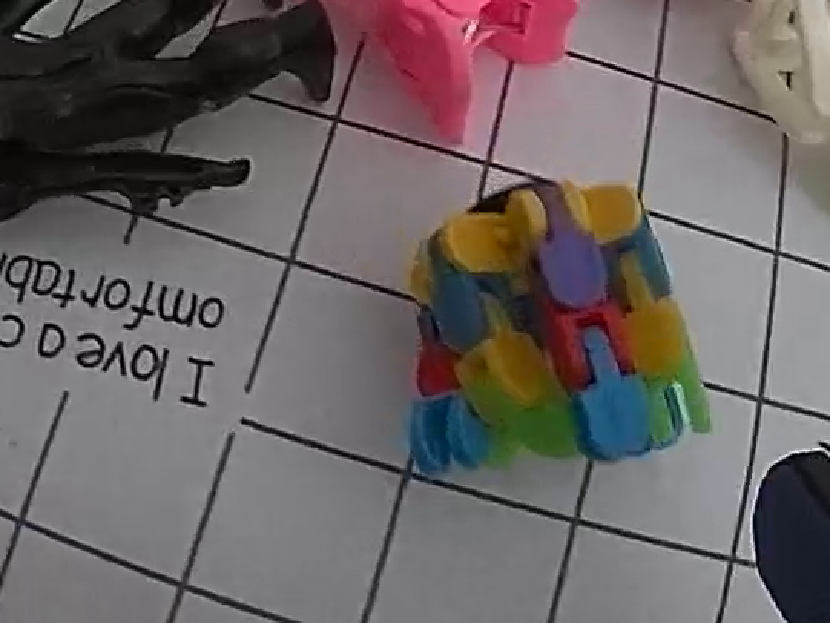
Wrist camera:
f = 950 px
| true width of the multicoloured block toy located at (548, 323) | 38 millimetres |
